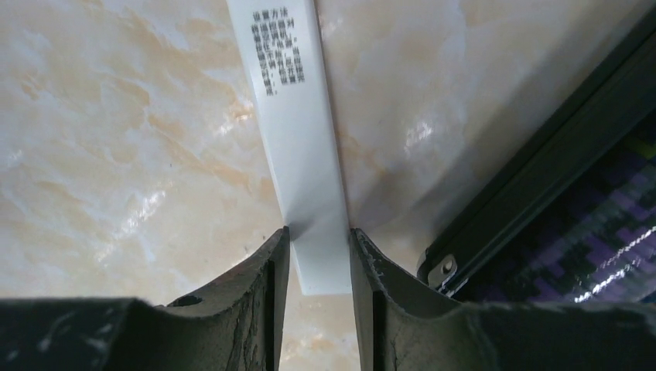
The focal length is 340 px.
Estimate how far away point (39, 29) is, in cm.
12.3
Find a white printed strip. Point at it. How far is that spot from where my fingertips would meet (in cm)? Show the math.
Where the fingertips would meet: pixel (319, 234), depth ≈ 14.9 cm
White printed strip: pixel (295, 131), depth ≈ 13.0 cm
Forward = object depth - fingertip depth = 13.0 - 14.9 = -1.9 cm
Right of the fingertips ≈ -0.9 cm
Down from the fingertips ≈ -4.2 cm
Straight-line distance = √(forward² + right² + down²) = √((-1.9)² + (-0.9)² + (-4.2)²) = 4.7 cm
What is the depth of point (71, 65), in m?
0.128
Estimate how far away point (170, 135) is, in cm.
13.9
